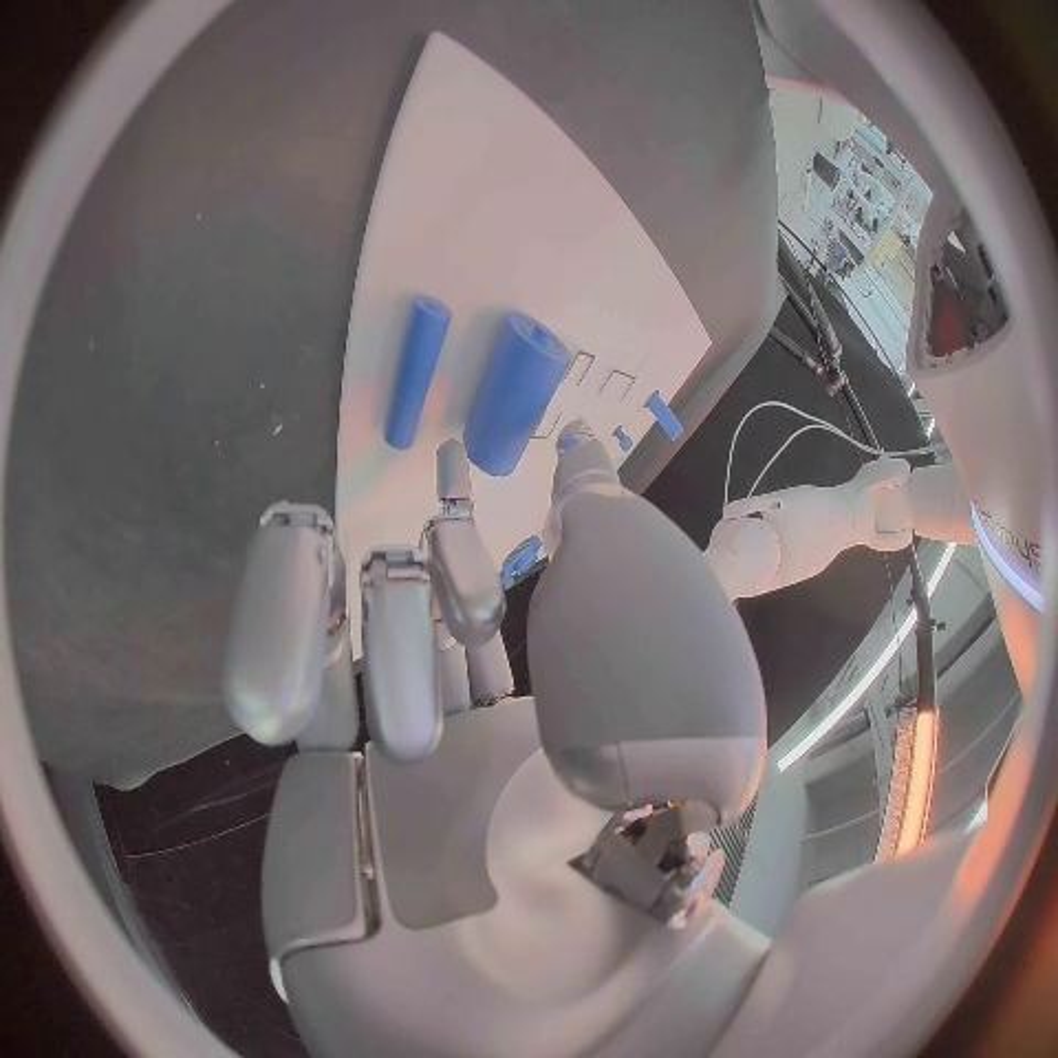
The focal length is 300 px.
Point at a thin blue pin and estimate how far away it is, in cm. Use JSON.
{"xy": [415, 371], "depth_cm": 9.8}
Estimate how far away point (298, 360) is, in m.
0.082
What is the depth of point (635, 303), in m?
0.166
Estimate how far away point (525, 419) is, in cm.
13.0
